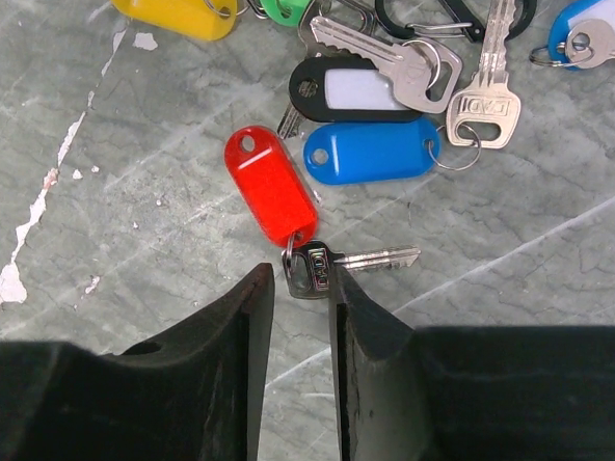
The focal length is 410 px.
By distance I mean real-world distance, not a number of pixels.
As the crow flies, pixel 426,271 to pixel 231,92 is four inches.
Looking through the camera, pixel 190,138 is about six inches away.
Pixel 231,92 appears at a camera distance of six inches.
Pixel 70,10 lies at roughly six inches from the camera.
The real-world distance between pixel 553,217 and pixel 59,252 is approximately eight inches.
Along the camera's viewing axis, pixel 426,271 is six inches out.
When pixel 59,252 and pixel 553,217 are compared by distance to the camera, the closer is pixel 553,217.
